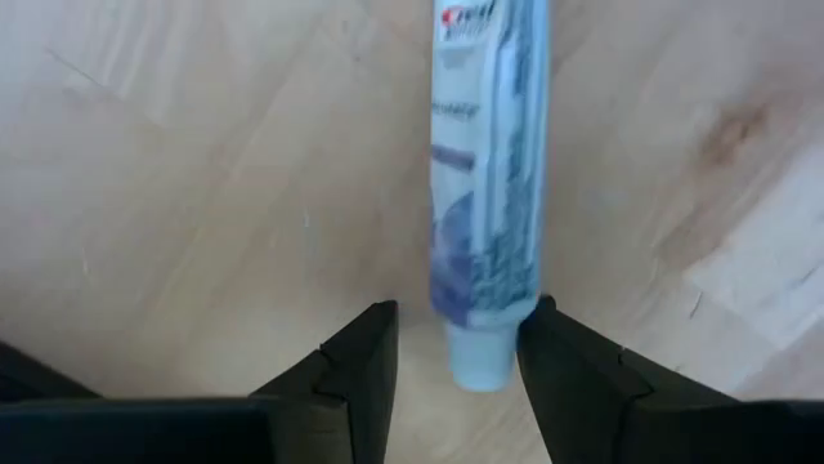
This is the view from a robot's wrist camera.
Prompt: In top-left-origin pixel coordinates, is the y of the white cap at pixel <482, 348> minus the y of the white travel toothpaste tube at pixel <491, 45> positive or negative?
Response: positive

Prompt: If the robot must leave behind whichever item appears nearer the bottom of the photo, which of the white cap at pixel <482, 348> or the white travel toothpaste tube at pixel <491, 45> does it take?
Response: the white travel toothpaste tube

